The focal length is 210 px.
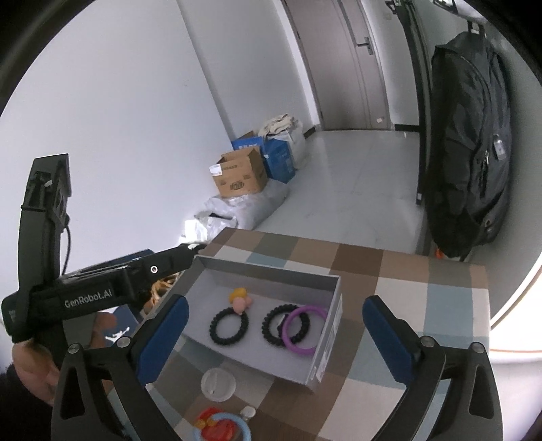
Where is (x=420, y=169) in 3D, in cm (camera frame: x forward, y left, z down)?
(75.2, -65.4, -30.0)

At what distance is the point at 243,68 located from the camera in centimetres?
120.5

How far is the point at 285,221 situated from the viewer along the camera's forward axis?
109.3cm

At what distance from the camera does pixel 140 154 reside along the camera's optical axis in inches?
31.39

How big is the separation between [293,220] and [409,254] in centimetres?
86.2

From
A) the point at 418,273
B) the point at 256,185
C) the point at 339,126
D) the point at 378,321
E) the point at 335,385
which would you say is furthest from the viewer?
the point at 339,126

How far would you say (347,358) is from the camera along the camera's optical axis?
16.7 cm

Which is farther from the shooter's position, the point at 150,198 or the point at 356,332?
the point at 150,198

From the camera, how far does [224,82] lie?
1111 mm

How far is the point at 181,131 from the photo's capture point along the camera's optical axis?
95.0cm

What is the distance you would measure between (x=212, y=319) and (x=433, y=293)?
267 mm

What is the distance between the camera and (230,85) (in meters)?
1.160

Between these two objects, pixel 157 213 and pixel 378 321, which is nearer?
pixel 378 321

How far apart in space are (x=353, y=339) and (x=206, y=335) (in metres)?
0.170

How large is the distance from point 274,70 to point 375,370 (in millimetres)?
2120

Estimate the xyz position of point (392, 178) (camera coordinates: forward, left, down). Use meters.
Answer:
(1.127, -0.721, -0.359)

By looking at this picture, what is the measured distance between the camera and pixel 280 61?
5.011 feet
